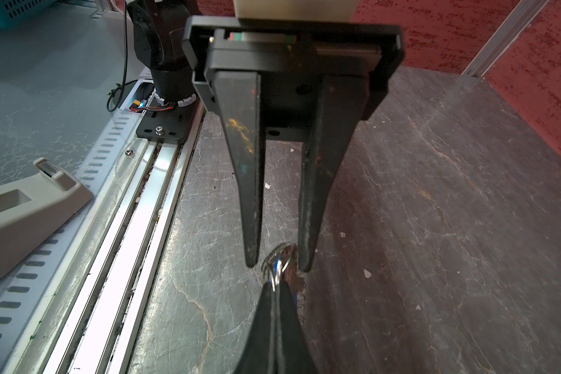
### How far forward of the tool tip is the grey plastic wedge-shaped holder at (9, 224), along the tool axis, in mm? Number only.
95

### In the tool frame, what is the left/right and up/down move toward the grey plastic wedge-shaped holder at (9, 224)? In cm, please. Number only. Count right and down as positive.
[-23.8, 4.1]

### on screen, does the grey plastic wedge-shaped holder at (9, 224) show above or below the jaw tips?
above

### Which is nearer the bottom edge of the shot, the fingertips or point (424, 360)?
point (424, 360)

